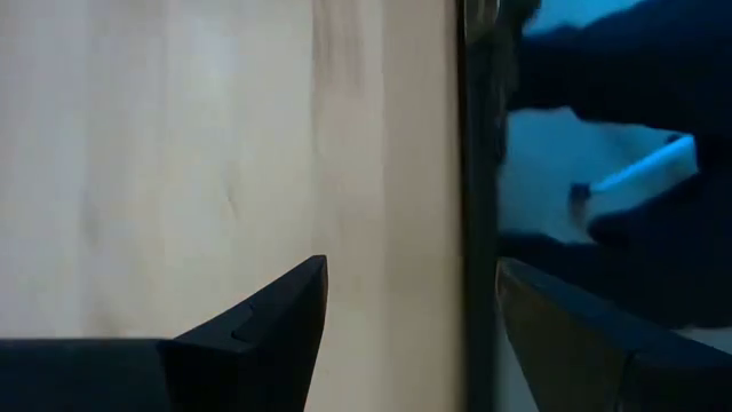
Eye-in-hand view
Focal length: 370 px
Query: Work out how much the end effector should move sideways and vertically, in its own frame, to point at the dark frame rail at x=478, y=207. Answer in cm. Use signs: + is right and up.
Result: (6.1, -2.7)
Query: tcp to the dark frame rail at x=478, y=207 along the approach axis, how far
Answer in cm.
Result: 13.4
